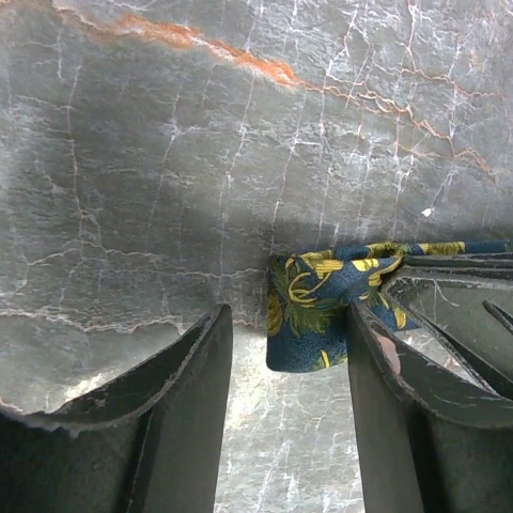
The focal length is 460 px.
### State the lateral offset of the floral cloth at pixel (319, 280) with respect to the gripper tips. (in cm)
Right by 1.0 centimetres.

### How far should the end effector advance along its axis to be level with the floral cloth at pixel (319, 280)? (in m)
0.009 metres.

